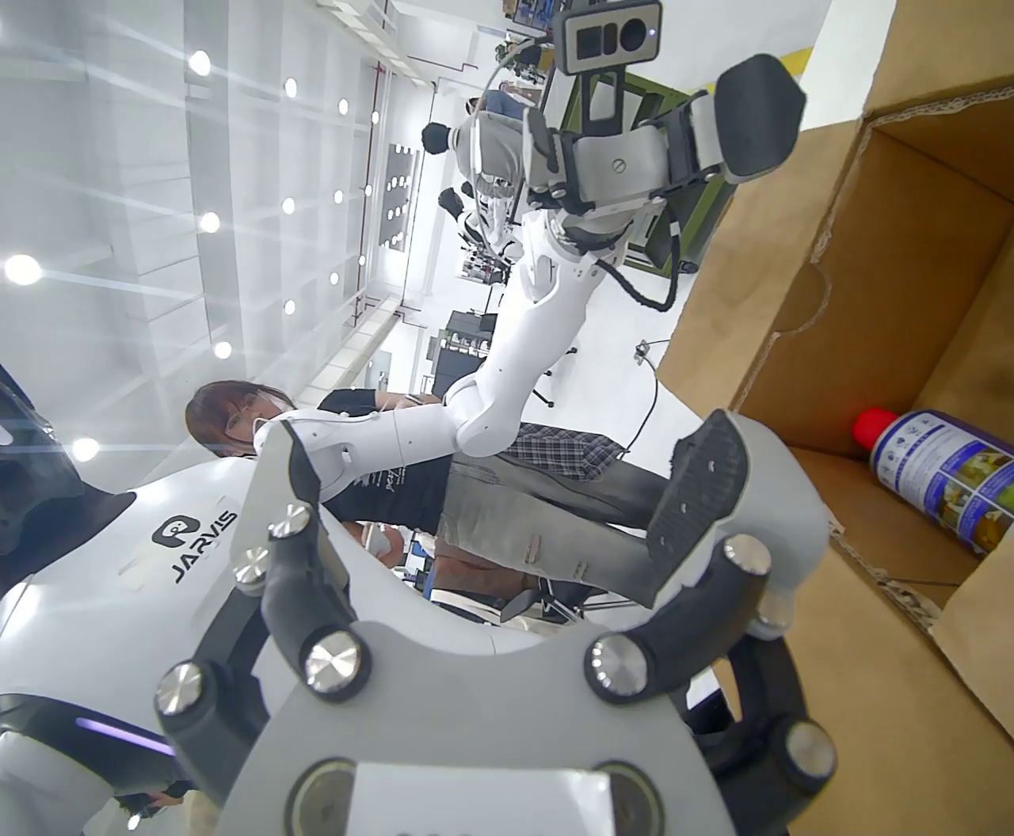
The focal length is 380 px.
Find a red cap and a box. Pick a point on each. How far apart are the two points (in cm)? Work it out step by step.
Red cap: at (871, 425), depth ≈ 27.9 cm
Box: at (857, 274), depth ≈ 25.7 cm
Offset in the image plane ≈ 11.7 cm
Depth offset = 27.9 - 25.7 = 2.2 cm
Total distance = √(offset in the image plane² + depth offset²) = √(11.7² + 2.2²) = 11.9 cm
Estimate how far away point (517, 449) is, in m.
0.953
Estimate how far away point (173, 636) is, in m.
0.267
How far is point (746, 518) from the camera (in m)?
0.069
